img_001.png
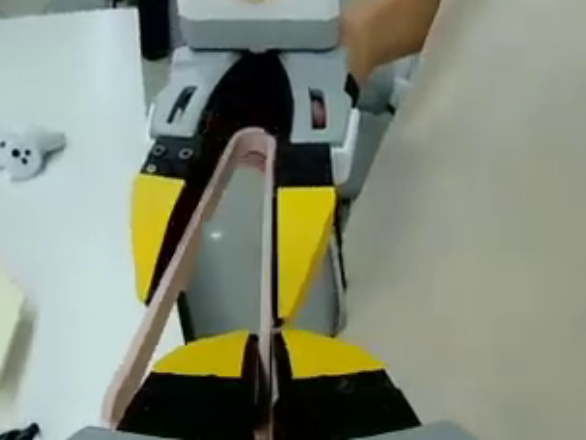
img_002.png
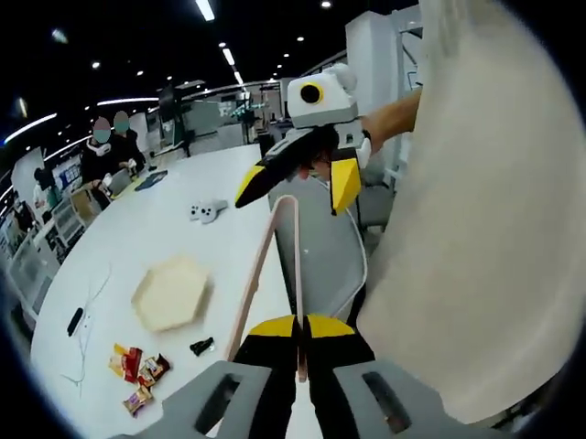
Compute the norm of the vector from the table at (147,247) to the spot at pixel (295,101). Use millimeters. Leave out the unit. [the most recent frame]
632
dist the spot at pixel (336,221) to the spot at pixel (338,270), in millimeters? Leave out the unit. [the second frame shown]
96
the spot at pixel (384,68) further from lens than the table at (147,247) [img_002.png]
yes
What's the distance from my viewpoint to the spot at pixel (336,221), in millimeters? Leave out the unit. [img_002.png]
361
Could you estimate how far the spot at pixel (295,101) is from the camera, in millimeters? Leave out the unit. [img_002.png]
190
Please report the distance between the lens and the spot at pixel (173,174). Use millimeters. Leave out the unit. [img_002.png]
1147
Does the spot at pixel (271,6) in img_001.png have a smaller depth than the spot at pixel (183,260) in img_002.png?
yes
